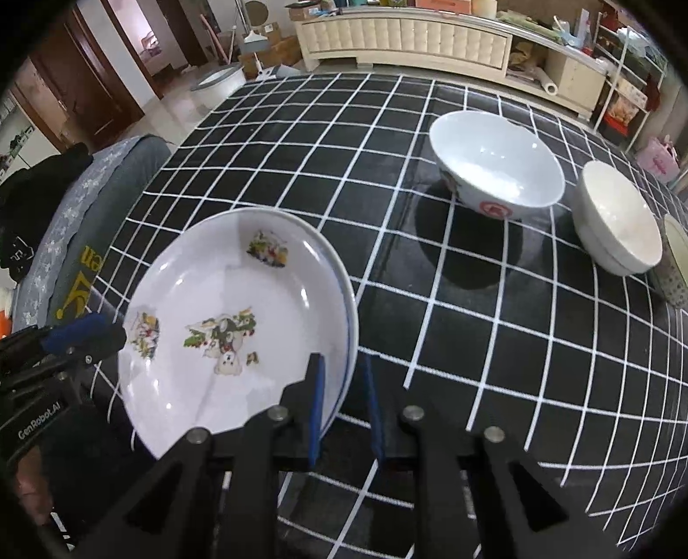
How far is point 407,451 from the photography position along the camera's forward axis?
0.061 m

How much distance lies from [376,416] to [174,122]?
85.03 inches

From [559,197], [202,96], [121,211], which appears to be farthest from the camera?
[202,96]

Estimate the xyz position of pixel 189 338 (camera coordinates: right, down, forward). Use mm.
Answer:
(-109, 40, 163)

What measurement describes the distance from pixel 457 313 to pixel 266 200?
0.195m

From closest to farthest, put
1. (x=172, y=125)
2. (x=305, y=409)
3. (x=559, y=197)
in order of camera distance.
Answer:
1. (x=305, y=409)
2. (x=559, y=197)
3. (x=172, y=125)

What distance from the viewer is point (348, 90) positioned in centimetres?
31.8

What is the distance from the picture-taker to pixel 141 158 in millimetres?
453

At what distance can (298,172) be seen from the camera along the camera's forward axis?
25.3cm

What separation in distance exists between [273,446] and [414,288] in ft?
0.487

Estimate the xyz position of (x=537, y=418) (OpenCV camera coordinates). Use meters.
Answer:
(0.136, 0.095, 0.132)

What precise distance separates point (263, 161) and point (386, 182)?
14.1cm

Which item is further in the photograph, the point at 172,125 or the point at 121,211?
the point at 172,125

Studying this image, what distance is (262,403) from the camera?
12.9 cm

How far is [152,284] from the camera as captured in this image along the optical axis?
0.533ft

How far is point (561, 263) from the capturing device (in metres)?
0.174

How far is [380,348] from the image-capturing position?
173 mm

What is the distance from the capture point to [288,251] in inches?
6.63

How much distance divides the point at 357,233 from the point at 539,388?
0.184m

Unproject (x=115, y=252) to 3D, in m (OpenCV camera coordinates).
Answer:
(-0.311, -0.042, 0.265)

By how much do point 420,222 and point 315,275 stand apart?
10.6 centimetres

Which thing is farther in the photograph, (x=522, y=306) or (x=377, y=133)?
(x=377, y=133)

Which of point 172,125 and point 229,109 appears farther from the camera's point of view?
point 172,125
